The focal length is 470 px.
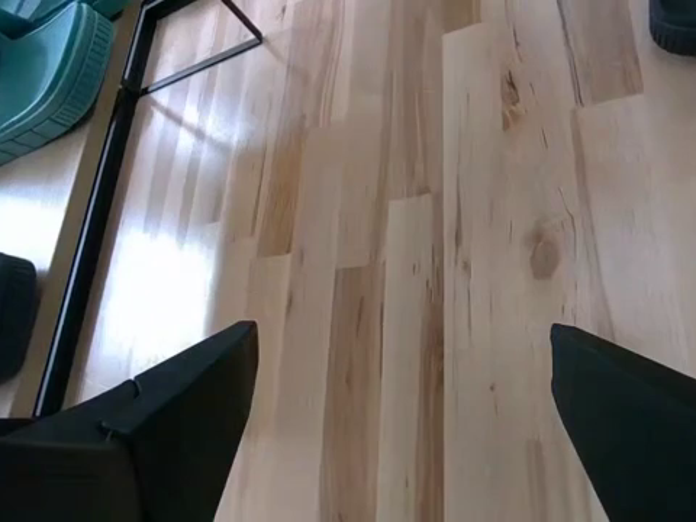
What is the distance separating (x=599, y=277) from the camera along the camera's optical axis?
0.271 metres

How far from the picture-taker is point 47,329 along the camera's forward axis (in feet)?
0.958

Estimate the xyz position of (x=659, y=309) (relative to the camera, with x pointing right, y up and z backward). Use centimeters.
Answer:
(17.2, -2.7, -25.0)

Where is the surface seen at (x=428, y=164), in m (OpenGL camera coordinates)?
(0.062, 0.074, -0.358)

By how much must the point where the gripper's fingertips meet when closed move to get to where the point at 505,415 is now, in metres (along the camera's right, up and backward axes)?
(0.079, -0.072, -0.166)

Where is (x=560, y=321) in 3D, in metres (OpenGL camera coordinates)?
(0.127, -0.036, -0.275)

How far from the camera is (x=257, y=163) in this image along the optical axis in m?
0.462

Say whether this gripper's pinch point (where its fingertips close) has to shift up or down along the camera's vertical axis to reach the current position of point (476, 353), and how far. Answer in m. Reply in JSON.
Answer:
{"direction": "down", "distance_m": 0.039}

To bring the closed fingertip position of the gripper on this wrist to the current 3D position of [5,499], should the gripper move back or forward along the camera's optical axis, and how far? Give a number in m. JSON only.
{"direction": "back", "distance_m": 0.067}

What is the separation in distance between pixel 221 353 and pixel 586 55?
33.9 centimetres

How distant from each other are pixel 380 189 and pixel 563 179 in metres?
0.136

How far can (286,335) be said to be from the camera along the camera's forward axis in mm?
378

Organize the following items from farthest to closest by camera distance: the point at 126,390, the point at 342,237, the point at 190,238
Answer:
the point at 190,238 > the point at 342,237 > the point at 126,390

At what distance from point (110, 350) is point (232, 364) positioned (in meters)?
0.458

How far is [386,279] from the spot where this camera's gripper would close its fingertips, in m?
0.238

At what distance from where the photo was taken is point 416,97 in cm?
38.5

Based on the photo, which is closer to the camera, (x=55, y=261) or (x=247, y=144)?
(x=55, y=261)

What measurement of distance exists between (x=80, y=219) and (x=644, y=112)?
0.373 meters

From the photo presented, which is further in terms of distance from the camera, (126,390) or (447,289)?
(447,289)

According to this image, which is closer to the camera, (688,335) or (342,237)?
(688,335)

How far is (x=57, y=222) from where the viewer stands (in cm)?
31.6

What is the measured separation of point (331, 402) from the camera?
338mm

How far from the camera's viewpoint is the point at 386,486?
29.9 centimetres

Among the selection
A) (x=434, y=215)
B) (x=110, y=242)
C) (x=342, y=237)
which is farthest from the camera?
(x=110, y=242)

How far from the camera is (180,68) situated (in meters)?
0.596

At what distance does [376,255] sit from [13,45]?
1.102ft

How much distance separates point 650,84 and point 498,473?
260 millimetres
